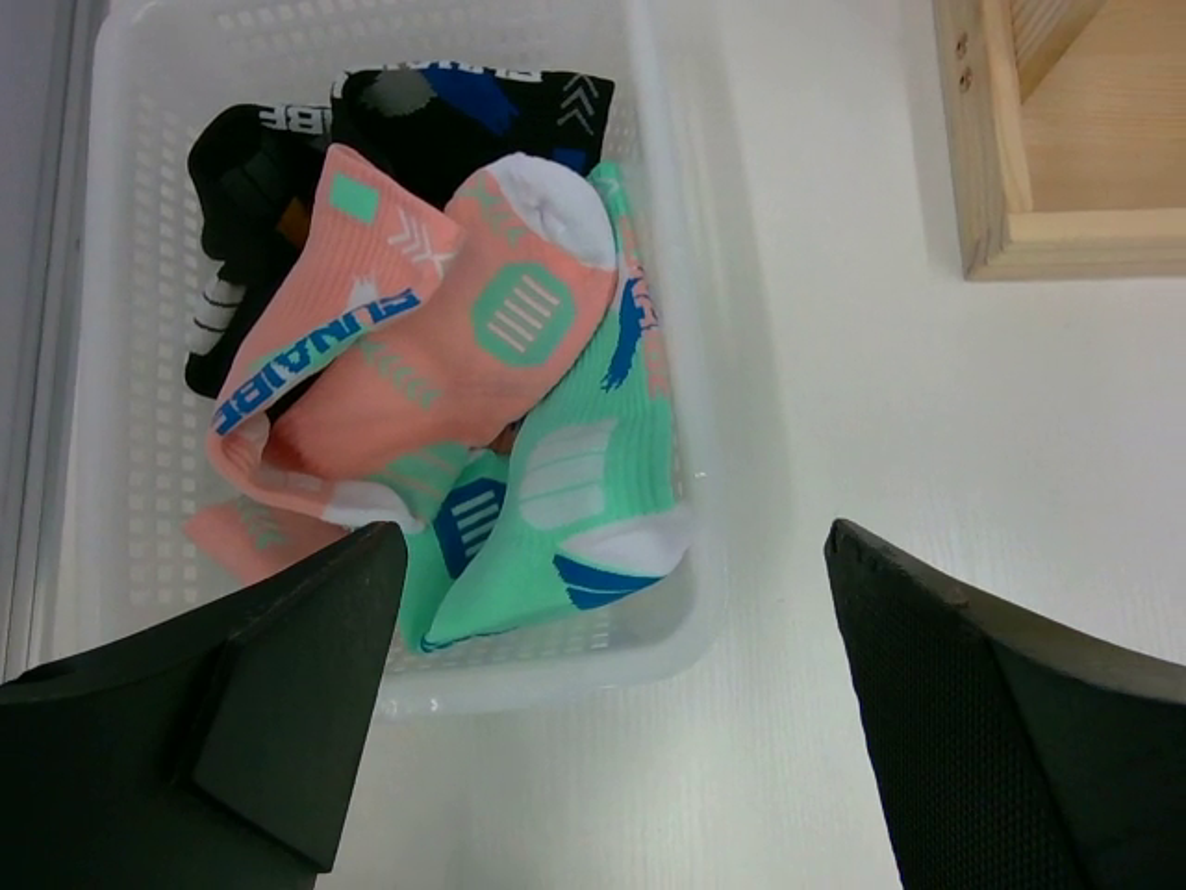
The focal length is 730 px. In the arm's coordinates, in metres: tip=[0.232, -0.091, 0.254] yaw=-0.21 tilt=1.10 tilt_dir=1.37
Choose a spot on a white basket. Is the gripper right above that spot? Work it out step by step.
White basket: at (175, 60)
Spot straight below the gripper: (622, 575)
Error right in the image: about -0.222 m
Error up in the image: about 0.255 m
Image right, in the arm's axes = (cos(yaw), sin(yaw)) = (cos(-0.21), sin(-0.21)) = (0.978, -0.208)
Image up, in the arm's axes = (-sin(yaw), cos(yaw)) = (0.208, 0.978)
Move = error right * image right + error up * image up = -0.222 * (0.978, -0.208) + 0.255 * (0.208, 0.978) = (-0.164, 0.296) m
Goal = tip + move = (0.232, -0.091) + (-0.164, 0.296) = (0.068, 0.205) m
Length of the move = sqrt((-0.164)^2 + 0.296^2) = 0.338 m
Lined up (within 0.02 m)? 0.338 >= 0.02, so no
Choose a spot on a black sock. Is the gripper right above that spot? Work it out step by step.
Black sock: at (434, 121)
Spot straight below the gripper: (622, 575)
Error right in the image: about -0.085 m
Error up in the image: about 0.207 m
Image right, in the arm's axes = (cos(yaw), sin(yaw)) = (cos(-0.21), sin(-0.21)) = (0.978, -0.208)
Image up, in the arm's axes = (-sin(yaw), cos(yaw)) = (0.208, 0.978)
Move = error right * image right + error up * image up = -0.085 * (0.978, -0.208) + 0.207 * (0.208, 0.978) = (-0.040, 0.220) m
Goal = tip + move = (0.232, -0.091) + (-0.040, 0.220) = (0.192, 0.129) m
Length of the move = sqrt((-0.040)^2 + 0.220^2) = 0.224 m
Lined up (within 0.02 m)? 0.224 >= 0.02, so no
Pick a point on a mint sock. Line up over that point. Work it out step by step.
Mint sock: at (451, 542)
Spot straight below the gripper: (622, 575)
Error right in the image: about -0.078 m
Error up in the image: about 0.017 m
Image right, in the arm's axes = (cos(yaw), sin(yaw)) = (cos(-0.21), sin(-0.21)) = (0.978, -0.208)
Image up, in the arm's axes = (-sin(yaw), cos(yaw)) = (0.208, 0.978)
Move = error right * image right + error up * image up = -0.078 * (0.978, -0.208) + 0.017 * (0.208, 0.978) = (-0.073, 0.033) m
Goal = tip + move = (0.232, -0.091) + (-0.073, 0.033) = (0.159, -0.058) m
Length of the move = sqrt((-0.073)^2 + 0.033^2) = 0.080 m
Already lined up (within 0.02 m)? 0.080 >= 0.02, so no
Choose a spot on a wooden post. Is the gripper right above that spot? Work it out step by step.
Wooden post: at (1047, 26)
Spot straight below the gripper: (622, 575)
Error right in the image: about 0.208 m
Error up in the image: about 0.261 m
Image right, in the arm's axes = (cos(yaw), sin(yaw)) = (cos(-0.21), sin(-0.21)) = (0.978, -0.208)
Image up, in the arm's axes = (-sin(yaw), cos(yaw)) = (0.208, 0.978)
Move = error right * image right + error up * image up = 0.208 * (0.978, -0.208) + 0.261 * (0.208, 0.978) = (0.258, 0.212) m
Goal = tip + move = (0.232, -0.091) + (0.258, 0.212) = (0.490, 0.121) m
Length of the move = sqrt(0.258^2 + 0.212^2) = 0.334 m
Lined up (within 0.02 m)? 0.334 >= 0.02, so no
